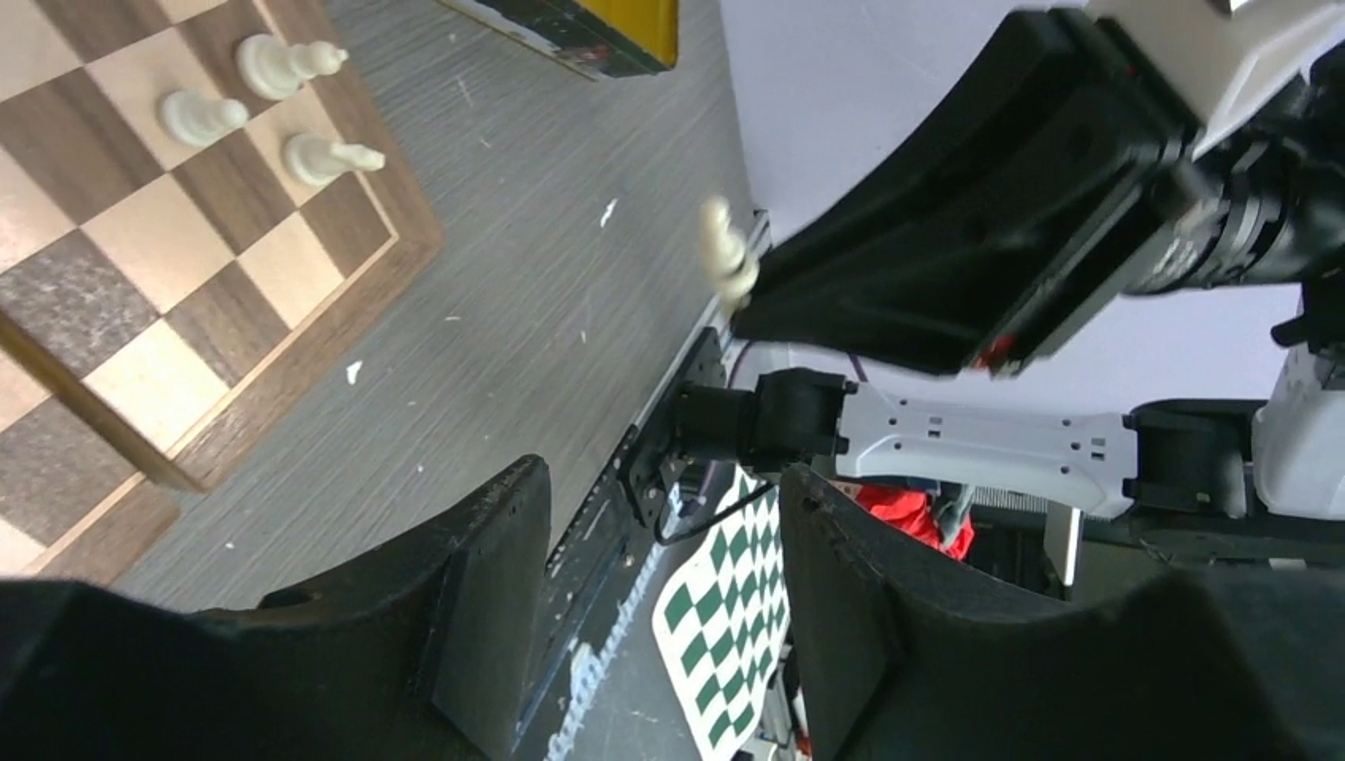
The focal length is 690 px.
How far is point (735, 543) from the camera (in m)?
0.70
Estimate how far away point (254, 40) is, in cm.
21.7
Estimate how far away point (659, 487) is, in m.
0.56
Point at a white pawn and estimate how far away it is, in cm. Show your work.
Location: (278, 64)
Endpoints: (237, 63), (325, 74)
Size in the image = sqrt((325 - 237)**2 + (74 - 63)**2) = 89 px
Actual size ~ 2.9 cm
Distance from the camera = focal length * actual size / size in the image = 690 * 2.9 / 89 = 22.5 cm
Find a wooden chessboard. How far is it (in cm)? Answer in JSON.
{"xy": [199, 273], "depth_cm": 21.0}
